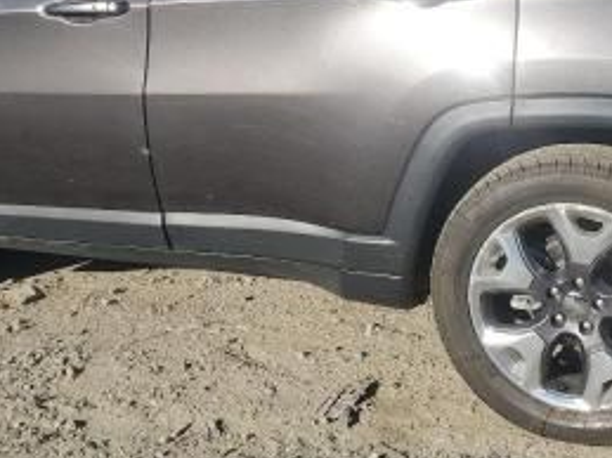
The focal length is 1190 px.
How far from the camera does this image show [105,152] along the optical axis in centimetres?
370

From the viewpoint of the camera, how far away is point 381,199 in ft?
11.2

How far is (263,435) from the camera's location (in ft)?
11.5

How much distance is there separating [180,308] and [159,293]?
0.56 feet

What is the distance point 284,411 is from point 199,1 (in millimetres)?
1263

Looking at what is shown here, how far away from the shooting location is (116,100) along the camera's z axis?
3.62 metres

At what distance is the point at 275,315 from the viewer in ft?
14.3

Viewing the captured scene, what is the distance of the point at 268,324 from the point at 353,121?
1.15 metres

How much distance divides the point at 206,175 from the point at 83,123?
430 mm

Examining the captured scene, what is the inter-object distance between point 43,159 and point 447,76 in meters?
1.36

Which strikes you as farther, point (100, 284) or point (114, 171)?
point (100, 284)

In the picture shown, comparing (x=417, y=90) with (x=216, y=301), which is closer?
(x=417, y=90)

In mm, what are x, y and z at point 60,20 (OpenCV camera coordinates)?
(-765, -650, 3667)

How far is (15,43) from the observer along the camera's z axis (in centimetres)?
372

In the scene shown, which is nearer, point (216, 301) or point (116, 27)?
point (116, 27)

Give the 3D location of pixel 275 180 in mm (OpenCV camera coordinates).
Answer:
(-91, -145, 3529)

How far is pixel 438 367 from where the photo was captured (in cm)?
392

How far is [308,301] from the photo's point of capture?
4.47 metres

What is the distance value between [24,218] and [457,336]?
4.84 feet

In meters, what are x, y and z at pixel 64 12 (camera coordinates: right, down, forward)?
(-0.75, -0.67, 3.65)

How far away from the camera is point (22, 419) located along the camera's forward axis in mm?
3647
